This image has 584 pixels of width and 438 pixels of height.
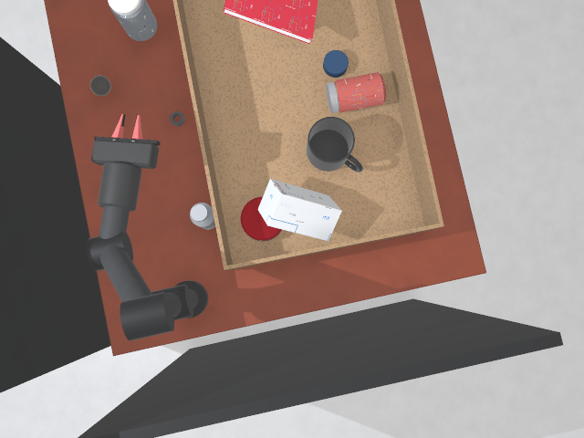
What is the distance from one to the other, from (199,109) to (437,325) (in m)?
0.674

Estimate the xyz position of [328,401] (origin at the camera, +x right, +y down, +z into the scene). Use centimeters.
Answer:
(12.3, 60.5, 206.6)

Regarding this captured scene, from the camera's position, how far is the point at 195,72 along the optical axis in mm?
1241

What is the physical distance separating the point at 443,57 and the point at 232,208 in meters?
1.260

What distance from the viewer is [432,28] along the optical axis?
2173 millimetres

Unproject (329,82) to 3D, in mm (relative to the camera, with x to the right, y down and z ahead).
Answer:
(76, -274, 1250)

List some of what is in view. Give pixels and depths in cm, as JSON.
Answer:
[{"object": "jar", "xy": [356, 92], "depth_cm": 118.5}, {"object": "mug", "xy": [331, 145], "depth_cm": 123.5}]

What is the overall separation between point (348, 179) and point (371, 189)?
0.167 ft

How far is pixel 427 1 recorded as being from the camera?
2.181 meters

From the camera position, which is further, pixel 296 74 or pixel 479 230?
pixel 479 230

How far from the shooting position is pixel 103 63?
4.113 ft

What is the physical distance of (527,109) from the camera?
2.151m

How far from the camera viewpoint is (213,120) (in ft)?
4.075

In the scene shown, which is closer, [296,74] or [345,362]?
[345,362]

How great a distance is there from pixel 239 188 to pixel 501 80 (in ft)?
4.313

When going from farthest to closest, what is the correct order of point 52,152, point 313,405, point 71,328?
point 313,405
point 52,152
point 71,328

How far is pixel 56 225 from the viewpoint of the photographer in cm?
152.2

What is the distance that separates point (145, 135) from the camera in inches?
48.89
